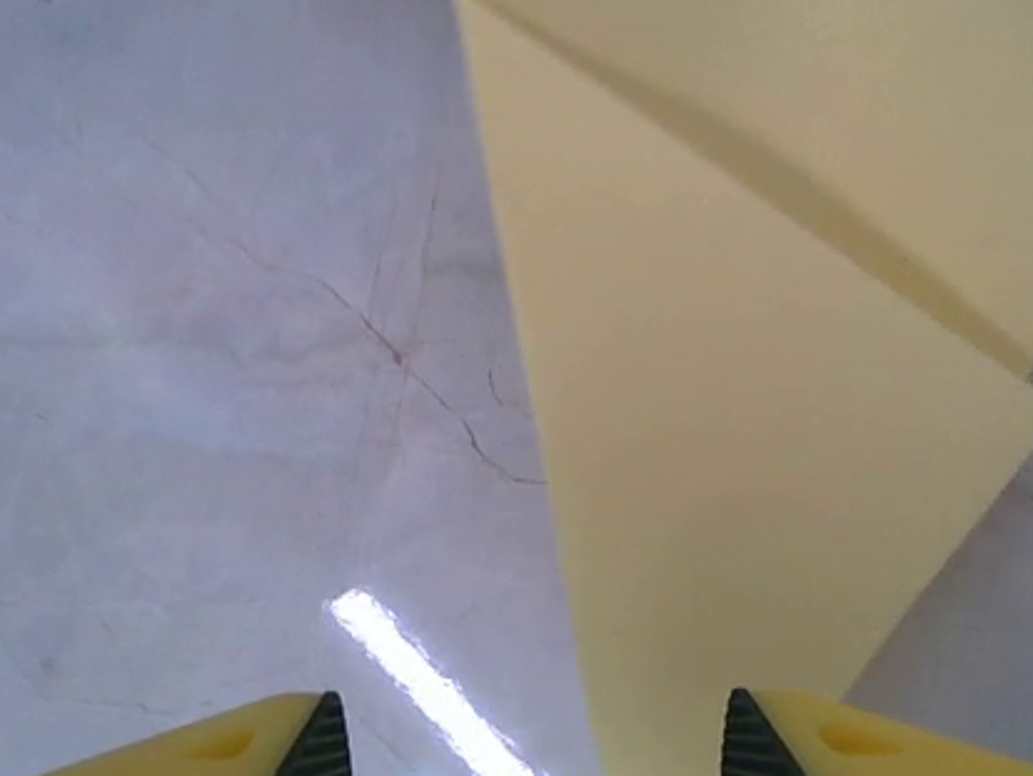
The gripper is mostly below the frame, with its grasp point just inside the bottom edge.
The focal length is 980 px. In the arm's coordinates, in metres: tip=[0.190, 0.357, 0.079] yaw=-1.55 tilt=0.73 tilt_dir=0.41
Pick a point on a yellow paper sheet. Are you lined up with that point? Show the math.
Yellow paper sheet: at (772, 442)
Going straight down, the gripper lands at: (649, 688)
Error right in the picture ≈ 0.020 m
Error up in the picture ≈ 0.033 m
Picture right, in the arm's axes = (cos(yaw), sin(yaw)) = (cos(-1.55), sin(-1.55)) = (0.021, -1.000)
Picture up, in the arm's axes = (-sin(yaw), cos(yaw)) = (1.000, 0.021)
Move = error right × picture right + error up × picture up = 0.020 × (0.021, -1.000) + 0.033 × (1.000, 0.021) = (0.033, -0.019) m
New position = tip + move = (0.190, 0.357) + (0.033, -0.019) = (0.223, 0.338) m
Distance to move = √(0.033² + (-0.019)²) = 0.038 m
Lined up (within 0.02 m)? 0.038 ≥ 0.02, so no
